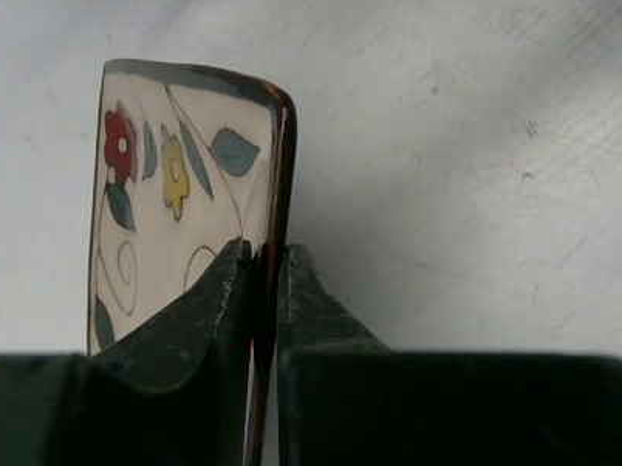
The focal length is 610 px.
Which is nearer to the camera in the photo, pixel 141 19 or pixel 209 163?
pixel 209 163

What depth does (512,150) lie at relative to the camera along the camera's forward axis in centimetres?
25.7

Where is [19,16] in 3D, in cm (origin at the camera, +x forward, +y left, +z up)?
(39.0, 19.6, 14.6)

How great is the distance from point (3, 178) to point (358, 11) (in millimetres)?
258

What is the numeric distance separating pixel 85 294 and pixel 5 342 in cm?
7.7

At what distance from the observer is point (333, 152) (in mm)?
292

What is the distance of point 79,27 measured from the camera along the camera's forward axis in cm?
36.6

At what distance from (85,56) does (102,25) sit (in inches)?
0.86

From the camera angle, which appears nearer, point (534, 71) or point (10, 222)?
point (534, 71)

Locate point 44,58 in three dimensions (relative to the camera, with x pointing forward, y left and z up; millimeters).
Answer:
(379, 173, 113)

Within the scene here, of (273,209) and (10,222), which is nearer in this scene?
(273,209)

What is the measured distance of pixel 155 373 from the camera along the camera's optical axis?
72mm

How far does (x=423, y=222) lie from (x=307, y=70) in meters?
0.096

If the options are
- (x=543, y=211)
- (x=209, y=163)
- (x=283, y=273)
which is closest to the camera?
(x=283, y=273)

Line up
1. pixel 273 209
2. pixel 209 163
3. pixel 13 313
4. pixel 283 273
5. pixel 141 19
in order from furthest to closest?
pixel 13 313
pixel 141 19
pixel 209 163
pixel 273 209
pixel 283 273

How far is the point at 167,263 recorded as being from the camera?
0.218m

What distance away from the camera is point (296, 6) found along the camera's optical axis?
30.2cm

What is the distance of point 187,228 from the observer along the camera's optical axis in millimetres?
196

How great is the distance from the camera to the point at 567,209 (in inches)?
9.75

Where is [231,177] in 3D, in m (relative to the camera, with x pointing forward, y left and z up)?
(0.163, 0.021, 0.015)

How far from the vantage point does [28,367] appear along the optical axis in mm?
35

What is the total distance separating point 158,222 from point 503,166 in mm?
144

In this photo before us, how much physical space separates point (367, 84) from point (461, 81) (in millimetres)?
44
